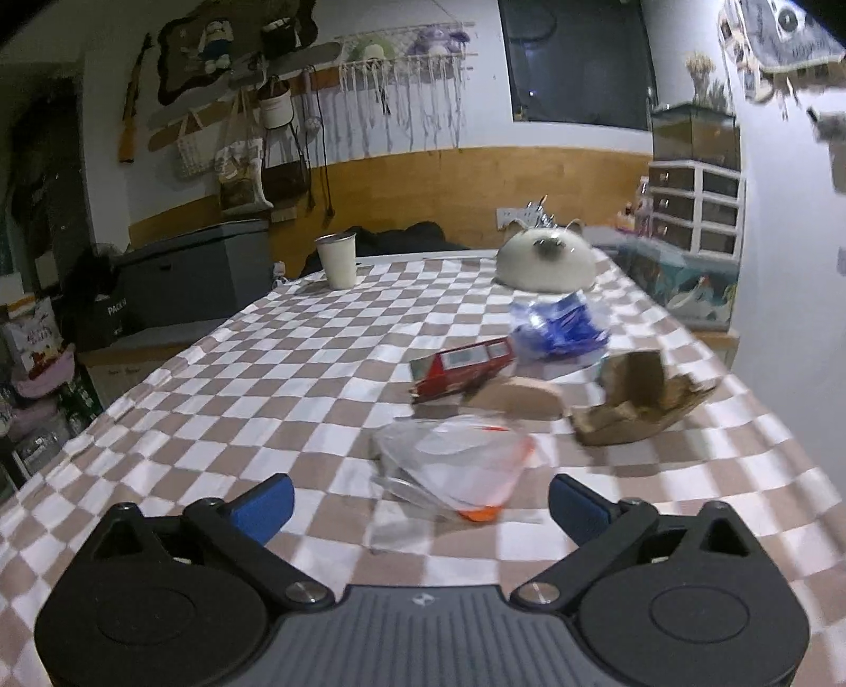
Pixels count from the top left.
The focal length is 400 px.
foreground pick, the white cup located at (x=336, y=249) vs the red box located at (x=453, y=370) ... The red box.
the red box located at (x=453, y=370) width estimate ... 3.5 centimeters.
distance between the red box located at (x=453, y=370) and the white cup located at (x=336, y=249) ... 49.9 centimeters.
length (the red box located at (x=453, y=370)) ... 8.5 centimeters.
